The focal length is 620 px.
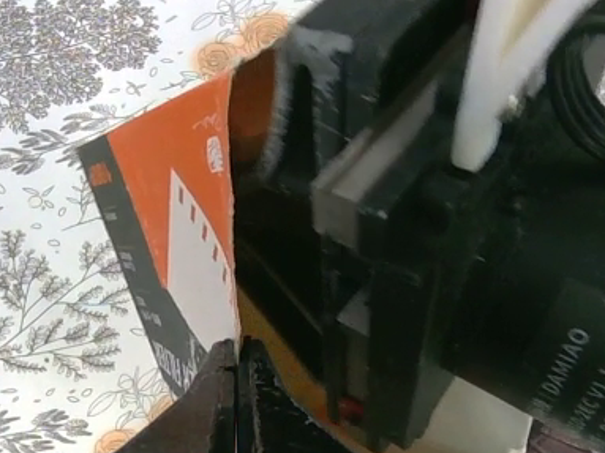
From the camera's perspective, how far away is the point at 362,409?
5.29 inches

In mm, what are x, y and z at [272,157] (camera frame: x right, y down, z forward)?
(-6, -13, 116)

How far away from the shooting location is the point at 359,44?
87mm

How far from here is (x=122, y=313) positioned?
37.1 centimetres

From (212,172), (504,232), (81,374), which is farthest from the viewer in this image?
(81,374)

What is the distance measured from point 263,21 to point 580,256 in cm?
37.6

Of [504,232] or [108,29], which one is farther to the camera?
[108,29]

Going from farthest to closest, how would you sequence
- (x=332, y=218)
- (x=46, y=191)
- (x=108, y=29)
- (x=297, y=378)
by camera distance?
(x=108, y=29)
(x=46, y=191)
(x=297, y=378)
(x=332, y=218)

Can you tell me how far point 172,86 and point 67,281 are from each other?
148mm

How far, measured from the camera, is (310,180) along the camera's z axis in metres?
0.116

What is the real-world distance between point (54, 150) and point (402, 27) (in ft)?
1.134

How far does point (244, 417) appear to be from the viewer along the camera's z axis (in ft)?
0.321

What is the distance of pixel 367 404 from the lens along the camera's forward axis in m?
0.130

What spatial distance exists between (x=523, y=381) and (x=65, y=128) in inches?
13.82

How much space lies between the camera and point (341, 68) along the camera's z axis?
90 mm

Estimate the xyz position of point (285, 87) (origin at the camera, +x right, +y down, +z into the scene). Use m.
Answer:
(-0.003, -0.022, 0.100)

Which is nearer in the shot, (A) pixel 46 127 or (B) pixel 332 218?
(B) pixel 332 218

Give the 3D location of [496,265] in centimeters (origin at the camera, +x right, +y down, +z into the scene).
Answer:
(3.4, 0.7, 11.1)

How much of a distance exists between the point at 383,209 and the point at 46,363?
0.330 metres

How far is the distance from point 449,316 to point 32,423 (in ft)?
1.026

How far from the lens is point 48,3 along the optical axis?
0.412 meters

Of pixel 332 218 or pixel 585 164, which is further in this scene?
pixel 585 164

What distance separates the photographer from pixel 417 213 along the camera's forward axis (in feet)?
0.281
